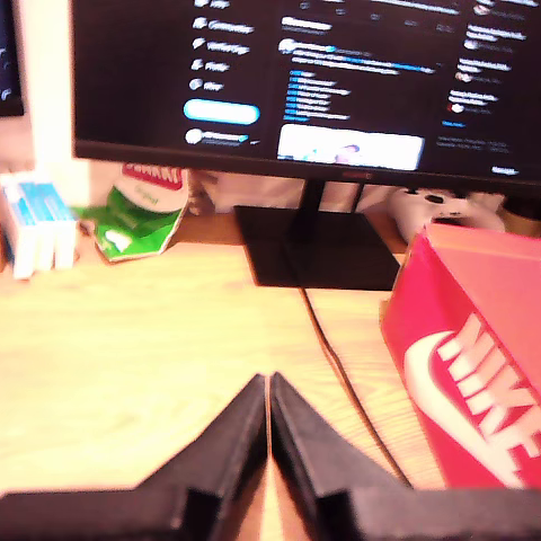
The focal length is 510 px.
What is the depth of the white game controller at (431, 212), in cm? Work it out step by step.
Physical size ≈ 12.8 cm
Endpoints: (392, 217), (484, 206)
Apparent size = √((484 - 392)² + (217 - 206)²) = 93 px
Depth = focal length · physical size / apparent size = 510 · 12.8 / 93 = 70.2 cm
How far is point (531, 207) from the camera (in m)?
0.697
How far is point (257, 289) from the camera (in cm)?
52.6
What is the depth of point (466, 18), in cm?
46.6
